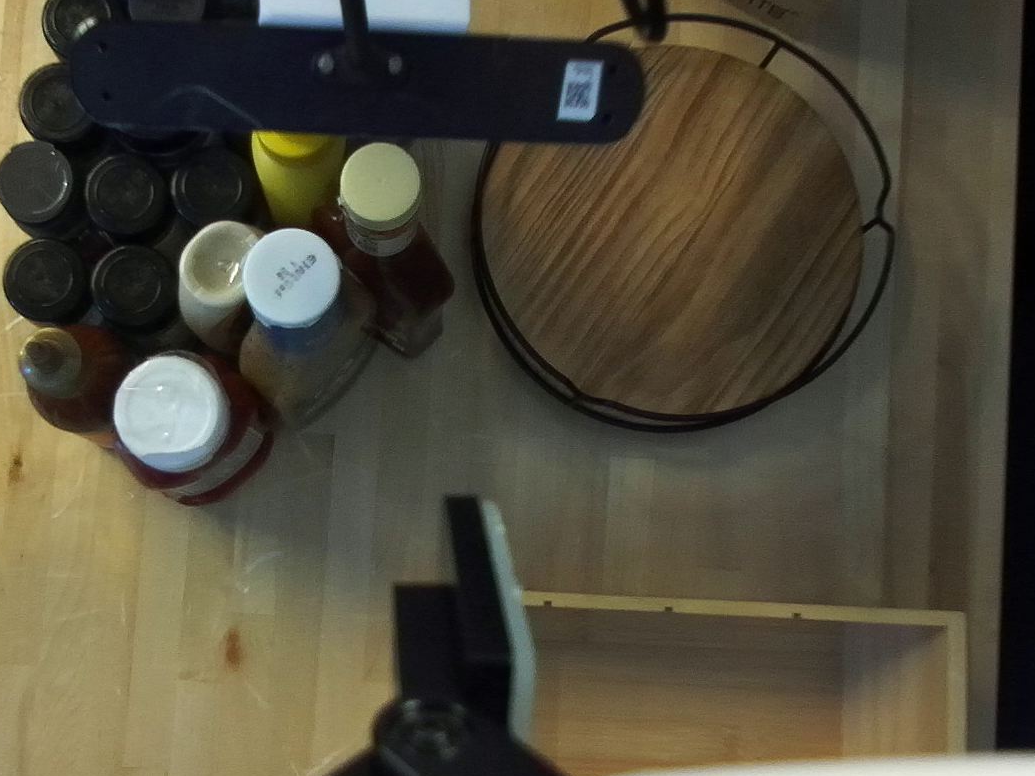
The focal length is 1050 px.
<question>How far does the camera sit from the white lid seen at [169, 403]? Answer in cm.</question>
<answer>49.4 cm</answer>
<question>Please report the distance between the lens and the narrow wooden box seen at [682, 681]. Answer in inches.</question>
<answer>24.7 in</answer>
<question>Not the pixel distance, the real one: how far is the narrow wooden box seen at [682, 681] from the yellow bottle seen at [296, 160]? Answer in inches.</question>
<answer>14.6 in</answer>
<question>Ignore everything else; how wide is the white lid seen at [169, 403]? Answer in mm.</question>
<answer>55 mm</answer>
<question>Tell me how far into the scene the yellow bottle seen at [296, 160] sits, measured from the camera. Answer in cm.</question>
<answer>52.1 cm</answer>
